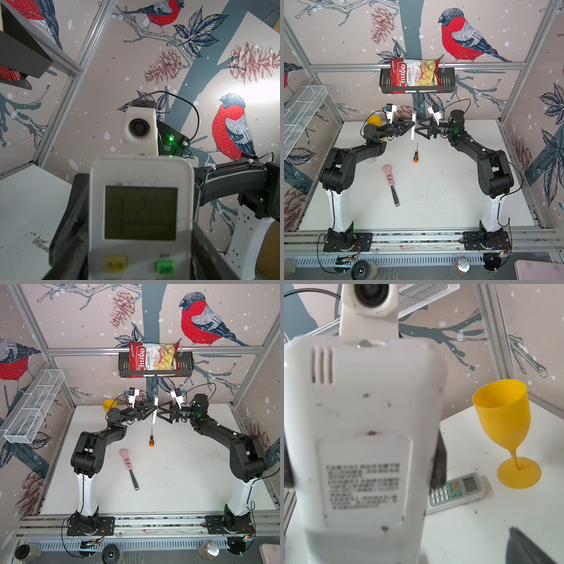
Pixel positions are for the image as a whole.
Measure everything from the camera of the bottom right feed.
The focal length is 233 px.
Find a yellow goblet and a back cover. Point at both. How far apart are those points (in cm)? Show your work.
Yellow goblet: pixel (501, 416), depth ≈ 35.0 cm
Back cover: pixel (365, 481), depth ≈ 8.1 cm
Offset across the image ≈ 17.0 cm
Depth offset = 35.0 - 8.1 = 26.9 cm
Total distance = sqrt(offset across the image^2 + depth offset^2) = sqrt(17.0^2 + 26.9^2) = 31.8 cm
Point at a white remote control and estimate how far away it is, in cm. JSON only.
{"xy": [359, 419], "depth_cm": 7.0}
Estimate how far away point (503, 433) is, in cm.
36.9
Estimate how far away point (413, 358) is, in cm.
6.9
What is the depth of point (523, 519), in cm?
36.8
